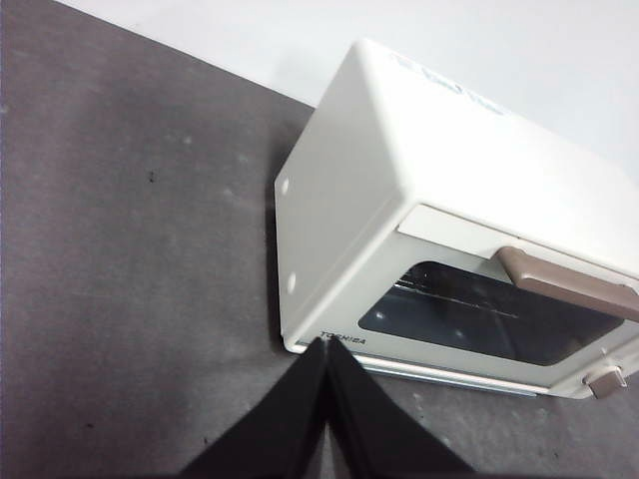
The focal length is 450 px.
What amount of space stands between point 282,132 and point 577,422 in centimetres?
51.4

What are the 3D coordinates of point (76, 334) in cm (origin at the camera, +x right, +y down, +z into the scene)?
(-17.3, 6.6, 31.5)

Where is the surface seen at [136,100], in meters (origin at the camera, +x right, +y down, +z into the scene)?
(-0.219, -0.161, 0.523)

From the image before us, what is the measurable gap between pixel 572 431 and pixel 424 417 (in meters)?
0.209

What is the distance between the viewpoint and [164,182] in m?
0.457

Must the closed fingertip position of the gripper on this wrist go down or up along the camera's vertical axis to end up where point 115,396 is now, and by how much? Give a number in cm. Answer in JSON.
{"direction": "down", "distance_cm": 7.4}

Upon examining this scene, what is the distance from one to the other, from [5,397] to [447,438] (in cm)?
34.5

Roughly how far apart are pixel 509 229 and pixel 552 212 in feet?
0.207

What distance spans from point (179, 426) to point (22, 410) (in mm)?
93

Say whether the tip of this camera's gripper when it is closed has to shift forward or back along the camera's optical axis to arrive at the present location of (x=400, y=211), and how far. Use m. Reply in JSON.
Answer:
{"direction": "forward", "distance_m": 0.132}

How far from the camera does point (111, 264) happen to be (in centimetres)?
36.5

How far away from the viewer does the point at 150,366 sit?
32.6cm

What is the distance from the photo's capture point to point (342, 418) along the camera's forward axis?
84 mm

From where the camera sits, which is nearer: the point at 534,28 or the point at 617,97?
the point at 534,28

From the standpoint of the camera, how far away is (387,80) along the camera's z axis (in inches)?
13.47

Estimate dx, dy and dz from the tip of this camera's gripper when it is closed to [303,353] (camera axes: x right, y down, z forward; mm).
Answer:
(-7, -2, -14)

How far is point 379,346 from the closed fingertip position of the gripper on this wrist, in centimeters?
26.2

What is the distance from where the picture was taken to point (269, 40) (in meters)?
0.641

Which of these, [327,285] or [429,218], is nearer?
[429,218]

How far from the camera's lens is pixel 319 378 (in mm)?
100

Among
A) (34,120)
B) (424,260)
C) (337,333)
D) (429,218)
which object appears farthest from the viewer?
(34,120)

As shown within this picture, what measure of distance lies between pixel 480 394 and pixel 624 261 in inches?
8.47

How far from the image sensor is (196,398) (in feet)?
1.069

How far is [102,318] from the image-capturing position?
33.2 cm

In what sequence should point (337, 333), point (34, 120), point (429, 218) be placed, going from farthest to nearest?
1. point (34, 120)
2. point (337, 333)
3. point (429, 218)

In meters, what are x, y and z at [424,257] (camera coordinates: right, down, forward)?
(0.063, 0.011, 0.290)

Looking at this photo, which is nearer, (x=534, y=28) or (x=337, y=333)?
(x=337, y=333)
